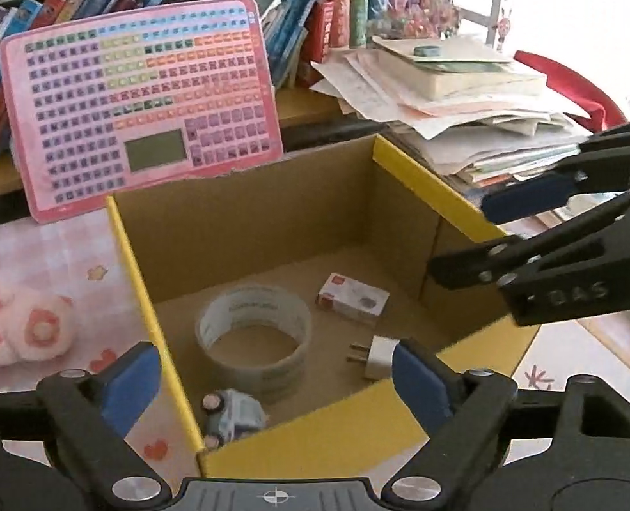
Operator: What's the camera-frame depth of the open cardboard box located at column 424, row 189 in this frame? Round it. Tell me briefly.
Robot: Estimated at 15 inches.
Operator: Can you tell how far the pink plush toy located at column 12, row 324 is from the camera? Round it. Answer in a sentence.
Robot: I'd say 12 inches.
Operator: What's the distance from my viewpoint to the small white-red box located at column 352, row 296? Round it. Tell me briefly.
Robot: Maybe 16 inches.
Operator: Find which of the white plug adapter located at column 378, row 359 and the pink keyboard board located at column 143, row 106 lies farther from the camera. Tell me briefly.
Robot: Looks like the pink keyboard board.
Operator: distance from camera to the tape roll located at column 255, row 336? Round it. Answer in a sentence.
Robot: The depth is 15 inches.
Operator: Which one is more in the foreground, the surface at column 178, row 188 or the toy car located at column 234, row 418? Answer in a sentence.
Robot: That's the toy car located at column 234, row 418.
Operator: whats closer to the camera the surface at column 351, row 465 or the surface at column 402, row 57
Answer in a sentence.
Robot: The surface at column 351, row 465 is nearer.
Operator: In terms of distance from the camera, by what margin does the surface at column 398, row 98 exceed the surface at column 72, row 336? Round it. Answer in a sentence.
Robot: The surface at column 398, row 98 is 9 inches farther back.
